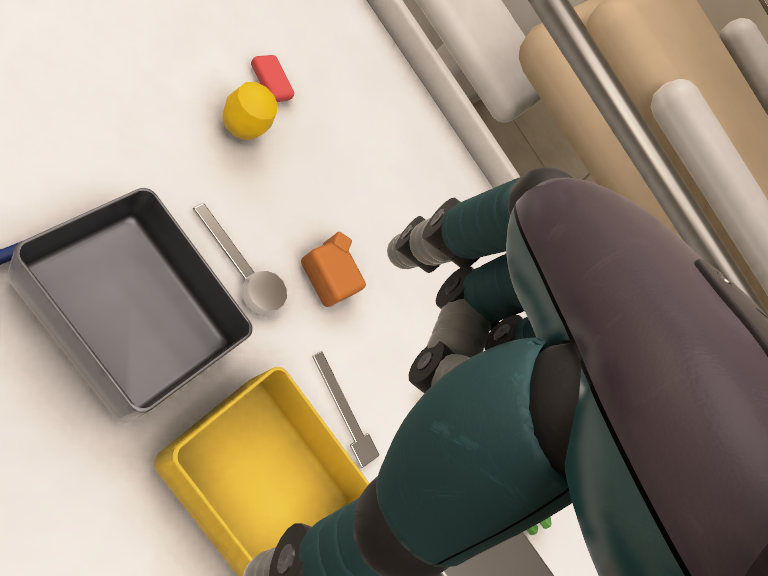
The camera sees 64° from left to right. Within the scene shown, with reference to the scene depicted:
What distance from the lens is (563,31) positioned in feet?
2.25

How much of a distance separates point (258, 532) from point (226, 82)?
42.2 cm

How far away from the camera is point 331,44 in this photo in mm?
715

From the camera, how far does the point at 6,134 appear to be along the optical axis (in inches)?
18.52

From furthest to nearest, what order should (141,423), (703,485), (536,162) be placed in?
(536,162), (141,423), (703,485)

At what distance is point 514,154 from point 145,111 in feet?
6.72

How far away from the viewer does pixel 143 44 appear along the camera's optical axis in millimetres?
567

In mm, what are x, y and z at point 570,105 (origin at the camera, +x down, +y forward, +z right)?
(-411, 1375, 421)

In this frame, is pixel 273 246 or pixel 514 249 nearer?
pixel 514 249

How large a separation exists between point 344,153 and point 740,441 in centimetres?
62.6

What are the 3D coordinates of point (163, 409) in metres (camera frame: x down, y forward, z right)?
(0.094, 0.472, -0.171)

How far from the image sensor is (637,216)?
4.58 inches

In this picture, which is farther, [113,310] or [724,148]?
[724,148]

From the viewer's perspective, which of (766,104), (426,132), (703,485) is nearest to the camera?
(703,485)

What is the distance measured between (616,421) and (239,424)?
1.470 ft

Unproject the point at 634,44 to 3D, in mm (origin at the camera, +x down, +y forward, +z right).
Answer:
(-509, 1275, 524)

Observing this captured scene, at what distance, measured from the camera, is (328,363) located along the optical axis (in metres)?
0.57

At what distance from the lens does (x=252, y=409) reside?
0.51m

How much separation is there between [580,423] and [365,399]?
1.653 feet

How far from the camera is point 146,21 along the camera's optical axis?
1.893 feet

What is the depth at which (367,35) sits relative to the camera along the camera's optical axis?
758 mm

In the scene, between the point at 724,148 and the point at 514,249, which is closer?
the point at 514,249

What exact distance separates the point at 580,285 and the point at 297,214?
1.717 ft
